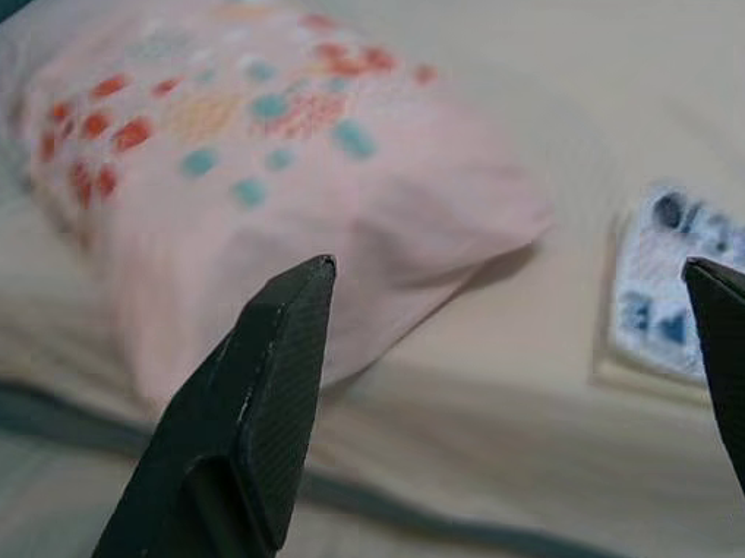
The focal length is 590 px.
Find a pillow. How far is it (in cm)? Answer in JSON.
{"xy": [220, 136], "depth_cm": 46.0}
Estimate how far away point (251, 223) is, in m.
0.422
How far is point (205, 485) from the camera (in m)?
0.067
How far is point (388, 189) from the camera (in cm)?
46.1
